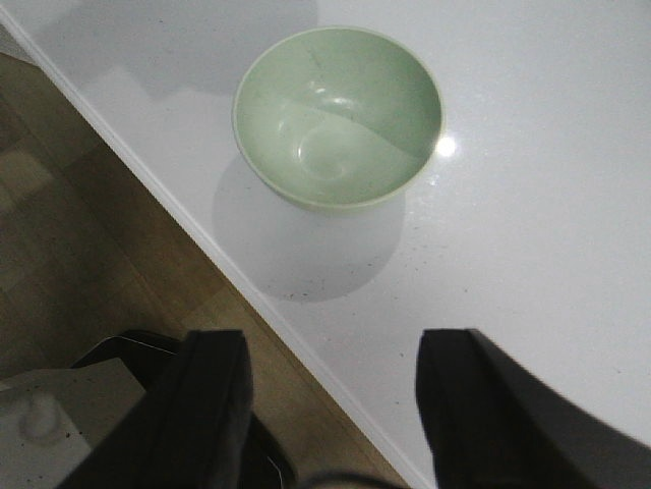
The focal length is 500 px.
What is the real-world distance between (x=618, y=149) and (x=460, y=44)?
14.7 cm

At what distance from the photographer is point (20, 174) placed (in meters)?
1.16

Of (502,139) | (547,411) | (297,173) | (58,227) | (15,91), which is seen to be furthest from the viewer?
(15,91)

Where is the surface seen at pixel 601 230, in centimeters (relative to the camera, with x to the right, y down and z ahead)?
(19.7, -0.1, 35.7)

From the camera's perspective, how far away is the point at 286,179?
345mm

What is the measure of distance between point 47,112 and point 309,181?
1.11m

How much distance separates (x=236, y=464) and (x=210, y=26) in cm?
39.0

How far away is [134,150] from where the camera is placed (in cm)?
37.5

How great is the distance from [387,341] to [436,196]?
0.11 meters

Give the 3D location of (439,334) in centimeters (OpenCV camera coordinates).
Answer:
(2.5, 2.2, 10.8)

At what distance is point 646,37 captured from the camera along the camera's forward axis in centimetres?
41.9

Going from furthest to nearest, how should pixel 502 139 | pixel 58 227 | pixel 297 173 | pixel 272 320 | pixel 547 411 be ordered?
pixel 58 227
pixel 502 139
pixel 297 173
pixel 272 320
pixel 547 411

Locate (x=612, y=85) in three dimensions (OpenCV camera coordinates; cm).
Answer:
(23.1, -11.7, 40.1)

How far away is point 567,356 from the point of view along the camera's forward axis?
1.070ft

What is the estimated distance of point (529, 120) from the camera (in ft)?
1.27

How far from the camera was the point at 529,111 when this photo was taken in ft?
1.28

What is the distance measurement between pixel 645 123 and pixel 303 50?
10.58 inches

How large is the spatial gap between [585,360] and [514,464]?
290mm

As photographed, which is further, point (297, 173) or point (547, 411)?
point (297, 173)

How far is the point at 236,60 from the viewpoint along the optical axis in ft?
1.32

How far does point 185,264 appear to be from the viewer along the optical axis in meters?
1.09

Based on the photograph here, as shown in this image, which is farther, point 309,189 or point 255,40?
point 255,40

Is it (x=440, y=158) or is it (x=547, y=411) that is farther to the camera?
(x=440, y=158)
